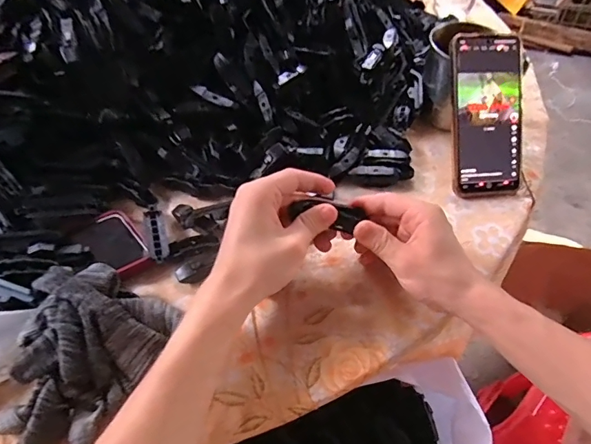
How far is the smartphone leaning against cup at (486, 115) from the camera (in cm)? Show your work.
Edge pixels: (486, 33), (486, 195)
Actual span ≈ 17.9 cm
Span in the image = 195 - 33 = 162 px
Focal length ≈ 420 px
Distance = focal length · actual span / span in the image = 420 · 17.9 / 162 = 46.4 cm
